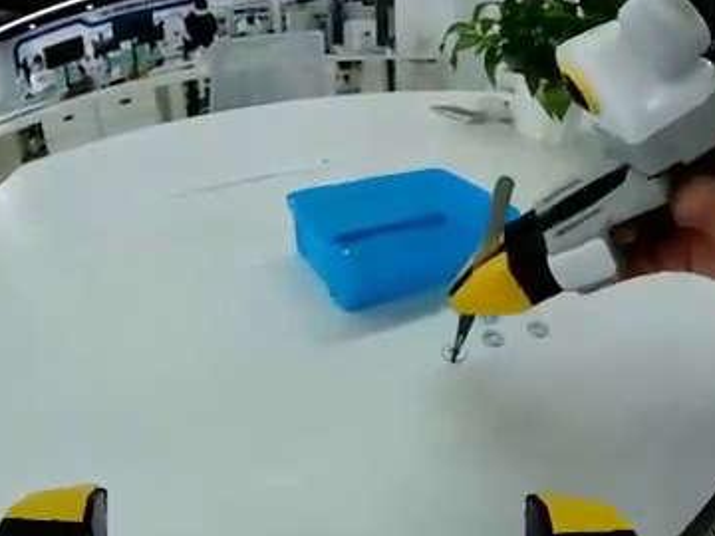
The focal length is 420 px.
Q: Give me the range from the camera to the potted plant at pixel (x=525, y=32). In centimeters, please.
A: 62.7 cm
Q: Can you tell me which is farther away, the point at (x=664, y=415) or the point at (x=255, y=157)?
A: the point at (x=255, y=157)
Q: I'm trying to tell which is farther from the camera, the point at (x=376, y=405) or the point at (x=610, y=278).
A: the point at (x=376, y=405)
